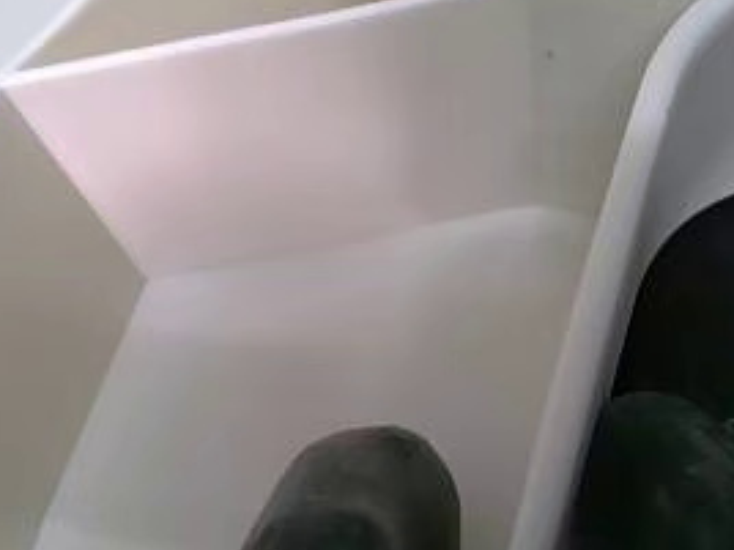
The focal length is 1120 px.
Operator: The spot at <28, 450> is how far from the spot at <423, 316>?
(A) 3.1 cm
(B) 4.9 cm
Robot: (B) 4.9 cm
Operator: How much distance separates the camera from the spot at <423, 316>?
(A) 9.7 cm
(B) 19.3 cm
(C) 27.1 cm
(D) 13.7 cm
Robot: (D) 13.7 cm
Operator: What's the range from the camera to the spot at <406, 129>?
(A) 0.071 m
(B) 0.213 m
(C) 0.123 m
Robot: (C) 0.123 m
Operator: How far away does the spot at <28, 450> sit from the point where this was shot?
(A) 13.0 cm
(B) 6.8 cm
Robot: (A) 13.0 cm
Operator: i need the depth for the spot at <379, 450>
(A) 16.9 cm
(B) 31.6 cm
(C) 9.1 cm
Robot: (C) 9.1 cm
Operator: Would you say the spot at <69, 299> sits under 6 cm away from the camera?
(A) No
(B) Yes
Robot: (A) No
